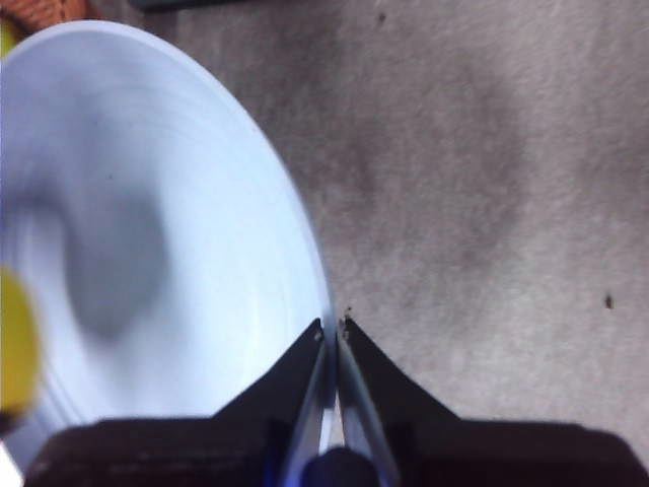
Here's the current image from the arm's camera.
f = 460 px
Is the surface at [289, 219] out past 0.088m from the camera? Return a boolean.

True

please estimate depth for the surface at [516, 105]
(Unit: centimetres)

20.1cm

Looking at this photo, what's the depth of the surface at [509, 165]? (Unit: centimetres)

20.3cm

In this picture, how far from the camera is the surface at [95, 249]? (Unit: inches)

7.9in

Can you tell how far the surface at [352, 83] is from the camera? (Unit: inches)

9.5in

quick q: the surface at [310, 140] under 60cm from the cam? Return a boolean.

True

